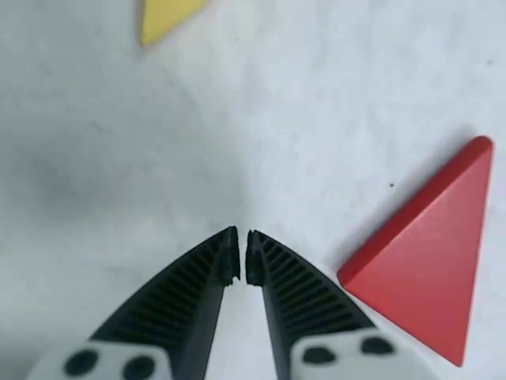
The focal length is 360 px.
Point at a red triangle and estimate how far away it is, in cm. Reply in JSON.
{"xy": [427, 270], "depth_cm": 12.2}
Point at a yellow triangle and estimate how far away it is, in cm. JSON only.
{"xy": [167, 16], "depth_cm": 9.4}
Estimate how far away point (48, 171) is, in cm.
11.9
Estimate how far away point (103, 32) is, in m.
0.102
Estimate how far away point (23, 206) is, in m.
0.125
